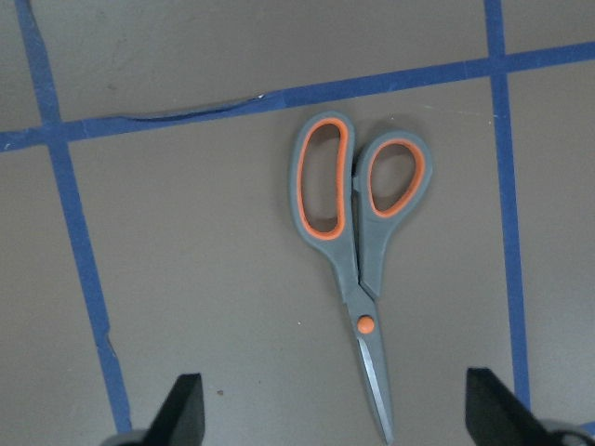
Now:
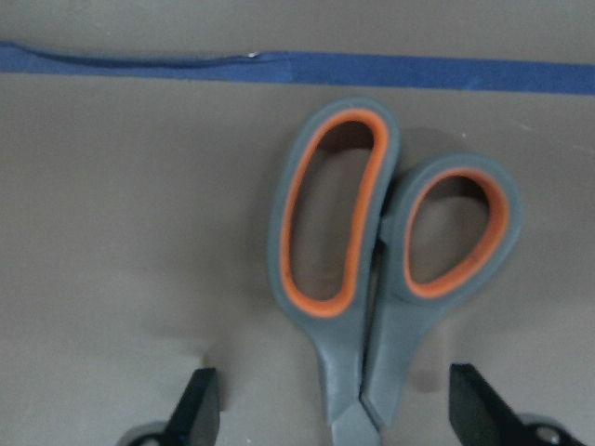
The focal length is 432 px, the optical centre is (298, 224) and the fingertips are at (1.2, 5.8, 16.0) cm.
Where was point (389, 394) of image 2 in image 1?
[375, 277]
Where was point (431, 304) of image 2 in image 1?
[390, 220]
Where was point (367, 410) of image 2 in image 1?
[365, 289]
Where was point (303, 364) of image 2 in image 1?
[322, 271]
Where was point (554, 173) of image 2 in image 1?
[448, 130]
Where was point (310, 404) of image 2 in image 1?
[331, 295]
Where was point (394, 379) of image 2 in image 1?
[376, 267]
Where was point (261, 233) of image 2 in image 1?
[285, 199]
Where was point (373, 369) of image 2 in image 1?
[363, 264]
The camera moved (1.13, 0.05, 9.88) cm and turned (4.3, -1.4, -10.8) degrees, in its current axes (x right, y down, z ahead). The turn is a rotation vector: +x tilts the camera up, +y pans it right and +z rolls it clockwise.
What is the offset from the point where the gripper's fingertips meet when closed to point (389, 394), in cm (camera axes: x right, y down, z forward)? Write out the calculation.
Match in image 1: (375, 277)
Lens distortion: small
Without the rotation = (375, 277) rotated by (-4.3, 1.4, 10.8) degrees = (372, 325)
Shift in y = 325 − 394 = -69 px
Pixels from centre = 325 − 224 = 101 px
Depth = (focal length × move down − pixels from centre × move ahead) / shift = (432 × 0.05 − 101 × 9.88) / (-69) = (21.6 − 997.88) / (-69) = -976.28 / (-69) = 14.1 cm
Right of the camera = (x − centre x) × depth / focal length = (389 − 298) × 14.1 / 432 = 3.0 cm
Down from the camera = (y − centre y) × depth / focal length = (394 − 224) × 14.1 / 432 = 5.5 cm
Offset = (right, down, depth) − fingertips = (3.0, 5.5, 14.1) − (1.2, 5.8, 16.0) = (1.8, -0.3, -1.9) cm
If I closed now, would that point be between the fingertips? yes
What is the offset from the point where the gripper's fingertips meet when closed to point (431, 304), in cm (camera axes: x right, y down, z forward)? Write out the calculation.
Match in image 1: (390, 220)
Lens distortion: small
Without the rotation = (390, 220) rotated by (-4.3, 1.4, 10.8) degrees = (397, 271)
Shift in x = 397 − 431 = -34 px
Pixels from centre = 397 − 298 = 99 px
Depth = (focal length × move right − pixels from centre × move ahead) / shift = (432 × 1.13 − 99 × 9.88) / (-34) = (488.16 − 978.12) / (-34) = -489.96 / (-34) = 14.4 cm
Right of the camera = (x − centre x) × depth / focal length = (431 − 298) × 14.4 / 432 = 4.4 cm
Down from the camera = (y − centre y) × depth / focal length = (304 − 224) × 14.4 / 432 = 2.7 cm
Offset = (right, down, depth) − fingertips = (4.4, 2.7, 14.4) − (1.2, 5.8, 16.0) = (3.2, -3.1, -1.6) cm
If I closed now, would that point be between the fingertips? no
